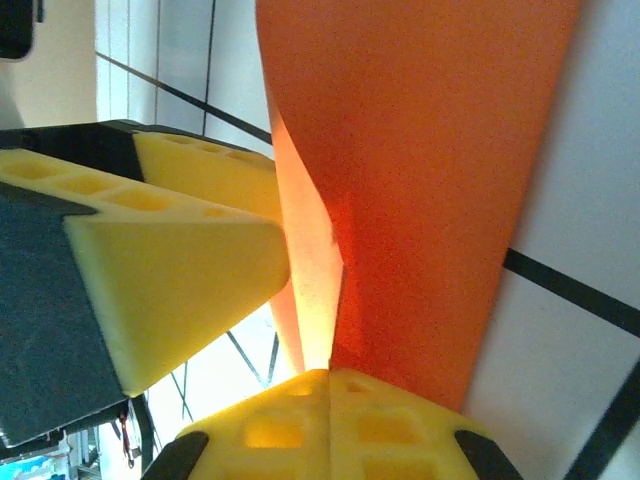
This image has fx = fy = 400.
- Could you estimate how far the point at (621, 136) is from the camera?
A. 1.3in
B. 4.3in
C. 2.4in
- C
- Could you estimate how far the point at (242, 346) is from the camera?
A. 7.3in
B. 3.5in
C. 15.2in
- A
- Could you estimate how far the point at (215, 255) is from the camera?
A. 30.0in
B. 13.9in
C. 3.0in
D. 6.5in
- C
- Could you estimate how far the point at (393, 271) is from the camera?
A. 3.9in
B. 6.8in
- A
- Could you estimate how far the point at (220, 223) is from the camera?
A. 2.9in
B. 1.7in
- A
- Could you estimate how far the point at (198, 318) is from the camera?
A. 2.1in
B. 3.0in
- B
